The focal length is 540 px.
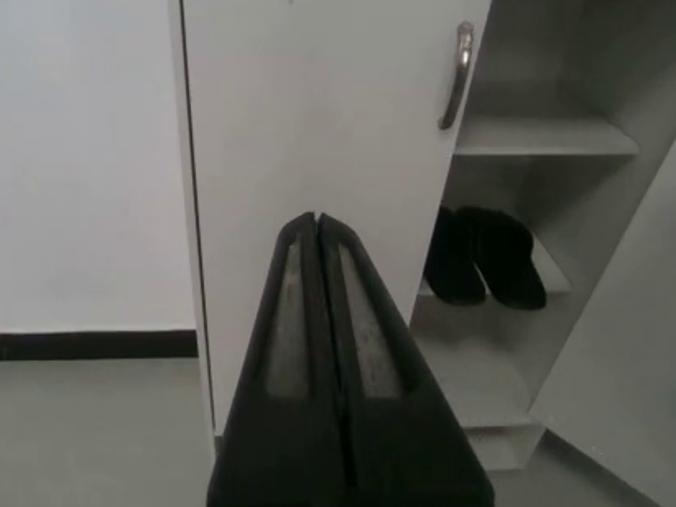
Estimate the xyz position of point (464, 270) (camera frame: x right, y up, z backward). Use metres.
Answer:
(0.162, -0.022, -0.727)

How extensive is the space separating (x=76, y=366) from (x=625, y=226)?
886 millimetres

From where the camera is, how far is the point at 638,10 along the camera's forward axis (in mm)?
619

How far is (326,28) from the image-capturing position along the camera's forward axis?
1.323 ft

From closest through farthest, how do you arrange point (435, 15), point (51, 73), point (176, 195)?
point (435, 15), point (51, 73), point (176, 195)

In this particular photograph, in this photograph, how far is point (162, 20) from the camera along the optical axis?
622mm

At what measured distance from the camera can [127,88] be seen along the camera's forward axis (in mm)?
666

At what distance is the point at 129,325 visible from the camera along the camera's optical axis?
0.923 meters

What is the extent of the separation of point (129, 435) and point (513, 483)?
63.7 cm

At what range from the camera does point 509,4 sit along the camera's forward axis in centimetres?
69.8

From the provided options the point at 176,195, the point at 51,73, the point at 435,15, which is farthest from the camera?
the point at 176,195

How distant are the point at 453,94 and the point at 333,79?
0.101m

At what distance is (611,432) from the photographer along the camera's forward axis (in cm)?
74.5

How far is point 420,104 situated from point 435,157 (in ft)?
0.184

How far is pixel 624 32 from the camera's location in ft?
2.098

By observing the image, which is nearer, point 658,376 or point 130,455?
point 658,376

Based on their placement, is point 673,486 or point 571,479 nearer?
point 673,486

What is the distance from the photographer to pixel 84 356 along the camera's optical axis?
3.079ft

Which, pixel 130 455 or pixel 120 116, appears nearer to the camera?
pixel 120 116

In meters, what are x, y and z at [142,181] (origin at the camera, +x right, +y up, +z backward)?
(-0.284, 0.104, -0.752)

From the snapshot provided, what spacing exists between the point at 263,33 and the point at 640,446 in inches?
26.91

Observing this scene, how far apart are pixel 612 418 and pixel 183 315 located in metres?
0.659

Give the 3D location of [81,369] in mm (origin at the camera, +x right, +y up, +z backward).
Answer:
(-470, -213, -934)
